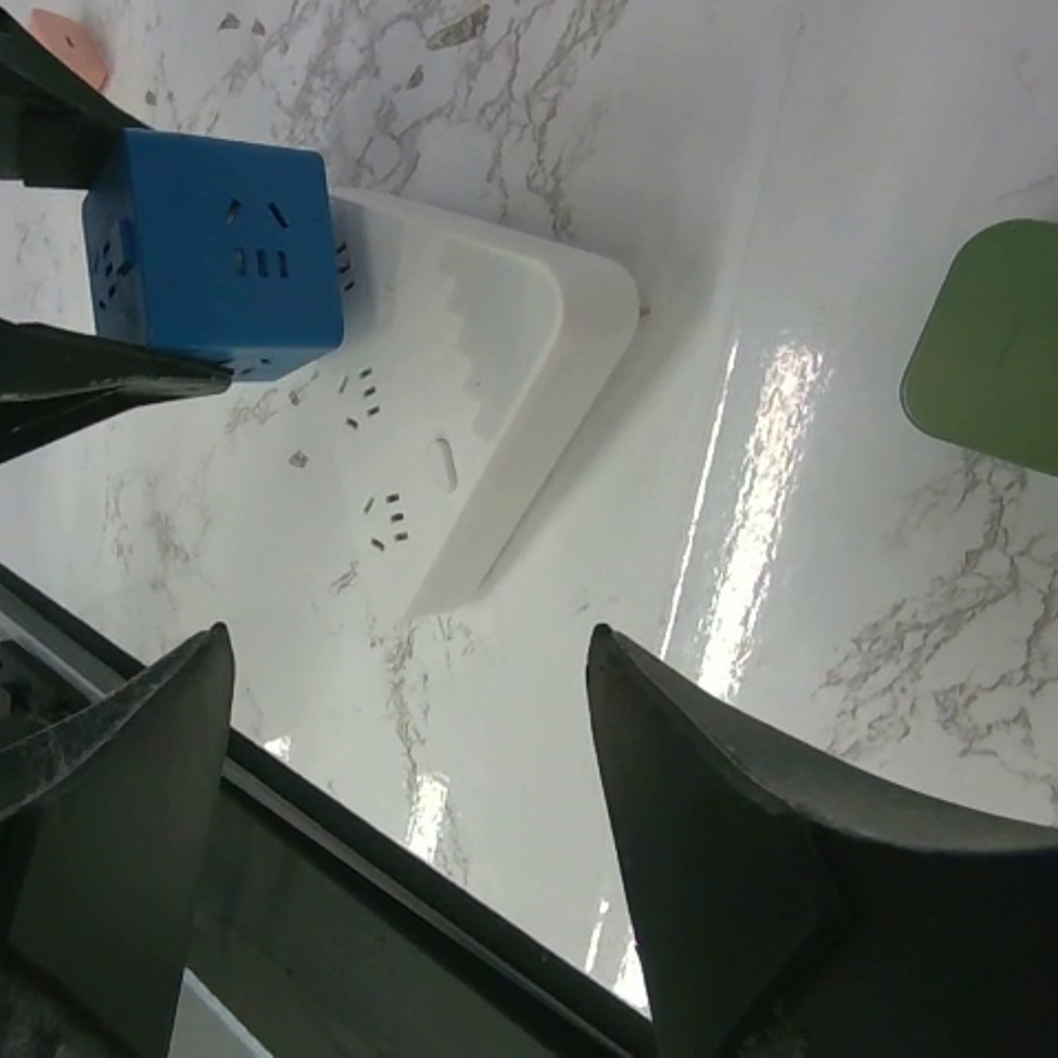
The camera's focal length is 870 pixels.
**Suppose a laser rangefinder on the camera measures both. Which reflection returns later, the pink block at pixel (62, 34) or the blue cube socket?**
The pink block.

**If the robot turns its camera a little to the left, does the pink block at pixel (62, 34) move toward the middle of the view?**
Yes.

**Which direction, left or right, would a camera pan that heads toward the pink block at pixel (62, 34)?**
Left.

